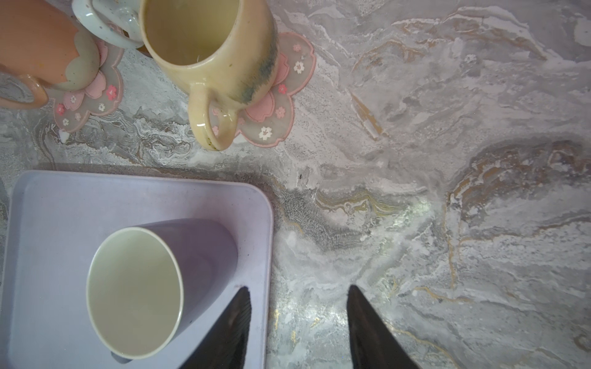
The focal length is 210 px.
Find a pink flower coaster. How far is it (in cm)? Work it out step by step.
Location: (265, 122)
Edge pixels: (253, 143), (307, 40)
Span in pixels = √((307 − 253)² + (143 − 40)²) = 116 px
True span ≈ 12.0 cm
Depth = focal length × true span / span in pixels = 210 × 12.0 / 116 = 21.7 cm
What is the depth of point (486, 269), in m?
0.181
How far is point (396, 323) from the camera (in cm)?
19.3
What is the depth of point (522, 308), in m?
0.174
